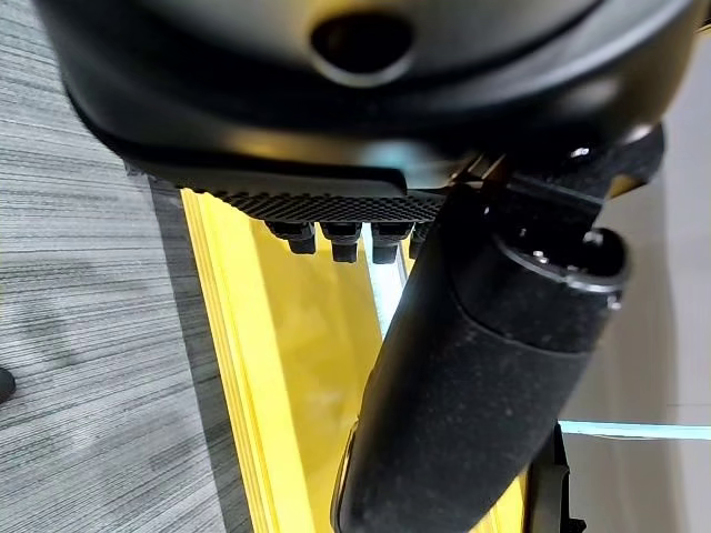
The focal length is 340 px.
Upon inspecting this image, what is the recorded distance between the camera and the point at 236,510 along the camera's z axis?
0.70 metres

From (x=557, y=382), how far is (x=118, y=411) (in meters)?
0.70

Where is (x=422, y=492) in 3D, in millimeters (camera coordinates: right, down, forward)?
(11, 49, 78)

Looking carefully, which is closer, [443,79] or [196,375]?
[443,79]

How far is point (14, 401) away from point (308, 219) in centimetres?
64.4

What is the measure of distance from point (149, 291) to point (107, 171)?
223 millimetres

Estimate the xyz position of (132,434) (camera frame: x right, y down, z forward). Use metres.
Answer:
(-0.411, 0.261, 0.572)

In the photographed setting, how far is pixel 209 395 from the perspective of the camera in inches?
27.03

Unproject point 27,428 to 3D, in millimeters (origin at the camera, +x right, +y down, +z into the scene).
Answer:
(-497, 210, 472)

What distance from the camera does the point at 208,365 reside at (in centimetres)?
69.2

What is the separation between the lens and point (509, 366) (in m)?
0.07

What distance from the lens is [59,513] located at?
486mm

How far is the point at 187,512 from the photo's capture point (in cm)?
62.5

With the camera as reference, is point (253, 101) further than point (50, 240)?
No

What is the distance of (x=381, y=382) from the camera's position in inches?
3.24

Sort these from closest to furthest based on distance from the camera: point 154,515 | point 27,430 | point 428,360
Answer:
point 428,360, point 27,430, point 154,515

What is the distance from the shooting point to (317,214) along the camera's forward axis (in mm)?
89

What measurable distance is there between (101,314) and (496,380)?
0.69m

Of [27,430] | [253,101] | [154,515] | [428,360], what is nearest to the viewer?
[253,101]

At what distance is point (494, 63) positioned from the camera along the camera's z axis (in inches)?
1.81

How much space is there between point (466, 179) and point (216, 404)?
77.0 cm

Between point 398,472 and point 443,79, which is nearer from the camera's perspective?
point 443,79

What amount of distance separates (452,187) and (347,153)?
0.073 ft
